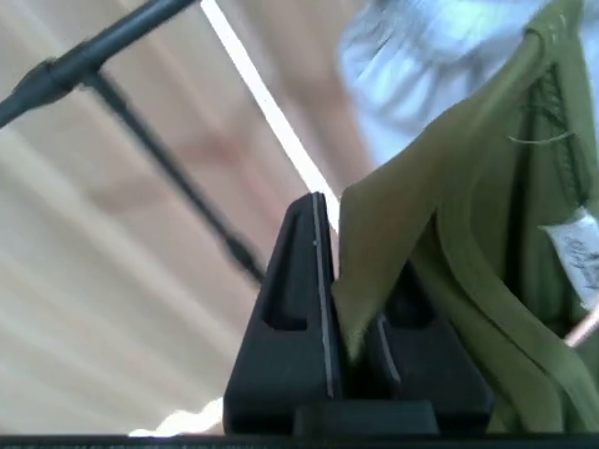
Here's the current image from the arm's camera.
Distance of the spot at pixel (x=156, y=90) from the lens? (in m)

0.718 m

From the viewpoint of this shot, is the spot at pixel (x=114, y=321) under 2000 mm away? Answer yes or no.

Yes

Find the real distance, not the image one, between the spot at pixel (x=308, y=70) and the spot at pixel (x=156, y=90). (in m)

0.272 m

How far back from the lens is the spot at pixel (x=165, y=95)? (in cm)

72.7 cm

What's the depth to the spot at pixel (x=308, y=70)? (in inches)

29.1 in

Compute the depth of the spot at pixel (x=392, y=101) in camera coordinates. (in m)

0.536 m

